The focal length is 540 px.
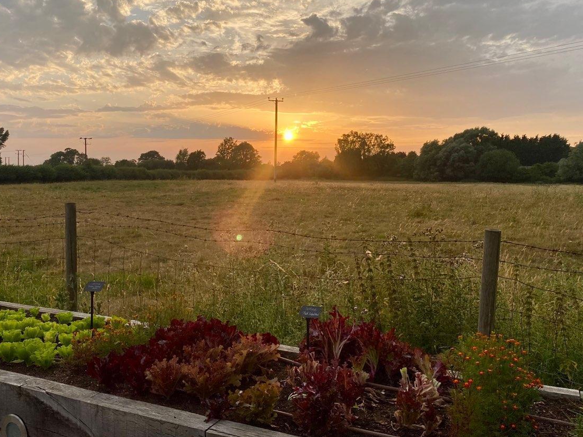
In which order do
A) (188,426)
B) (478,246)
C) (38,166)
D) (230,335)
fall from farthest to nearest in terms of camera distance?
(38,166) → (478,246) → (230,335) → (188,426)

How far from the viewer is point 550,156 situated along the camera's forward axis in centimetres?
7748

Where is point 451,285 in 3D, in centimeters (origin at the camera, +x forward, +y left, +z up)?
(495, -142, -60)

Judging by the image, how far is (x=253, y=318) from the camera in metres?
5.17

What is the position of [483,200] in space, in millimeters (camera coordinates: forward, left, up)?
(24500, -8524, 828)

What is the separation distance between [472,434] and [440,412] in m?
0.42

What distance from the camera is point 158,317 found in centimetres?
402

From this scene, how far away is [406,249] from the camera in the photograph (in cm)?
561

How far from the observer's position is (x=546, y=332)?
15.0ft

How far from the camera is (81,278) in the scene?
819cm

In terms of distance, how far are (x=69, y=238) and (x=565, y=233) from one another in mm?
13556

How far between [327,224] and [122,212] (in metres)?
9.83

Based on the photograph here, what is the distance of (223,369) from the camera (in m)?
2.87

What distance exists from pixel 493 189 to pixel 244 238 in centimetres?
2372

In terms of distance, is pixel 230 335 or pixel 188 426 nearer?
pixel 188 426

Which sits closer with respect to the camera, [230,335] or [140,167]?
[230,335]

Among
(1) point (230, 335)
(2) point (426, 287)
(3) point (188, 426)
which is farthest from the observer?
(2) point (426, 287)

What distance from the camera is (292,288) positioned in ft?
18.6

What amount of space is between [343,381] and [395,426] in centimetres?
32

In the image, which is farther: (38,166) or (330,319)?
(38,166)

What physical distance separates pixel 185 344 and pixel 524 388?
1889mm

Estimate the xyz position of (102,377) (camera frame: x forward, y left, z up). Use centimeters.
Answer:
(302, 106, -89)

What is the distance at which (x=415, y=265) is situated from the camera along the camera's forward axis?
502 centimetres
